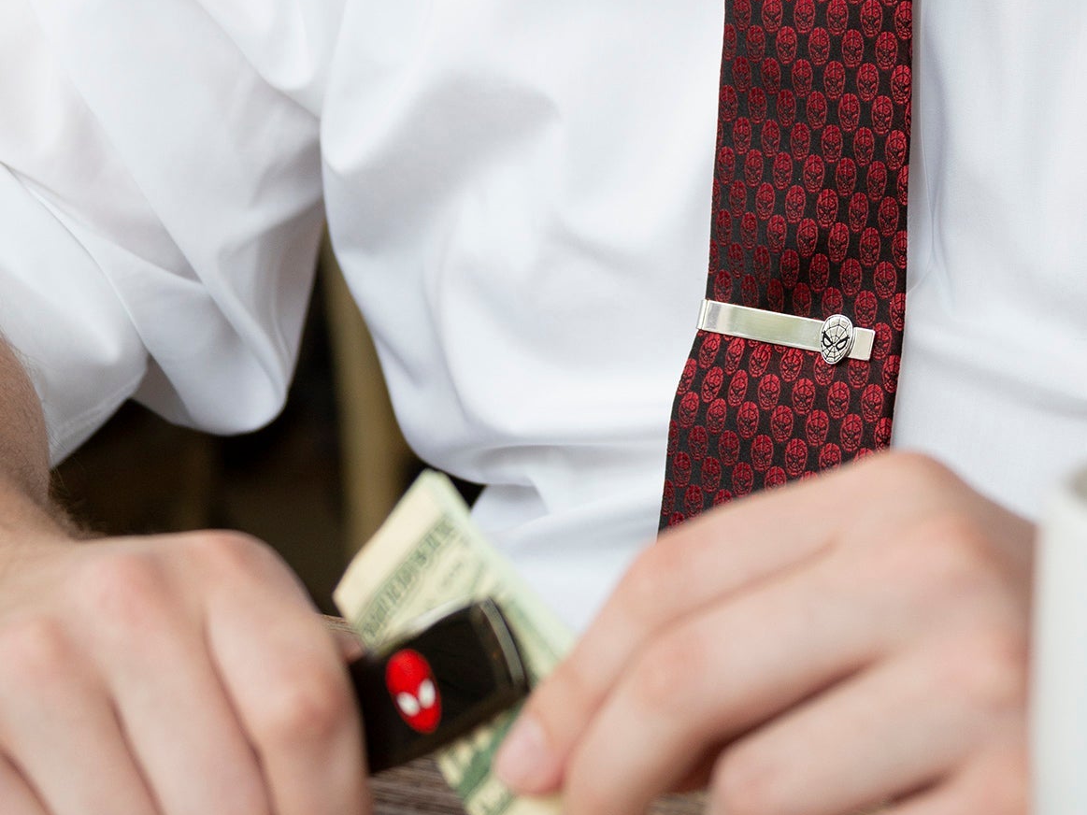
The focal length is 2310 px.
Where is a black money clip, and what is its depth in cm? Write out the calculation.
Position in the image: (437, 683)
Edges: (364, 736), (510, 630)
Apparent size = sqrt((510 - 364)**2 + (736 - 630)**2) = 180 px
Real size ~ 4.1 cm
Depth = focal length * real size / apparent size = 2310 * 4.1 / 180 = 52.6 cm
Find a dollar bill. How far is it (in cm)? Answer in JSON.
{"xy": [436, 579], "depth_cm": 53.2}
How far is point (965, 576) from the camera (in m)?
0.515
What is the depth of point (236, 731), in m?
0.539
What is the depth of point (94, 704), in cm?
54.8
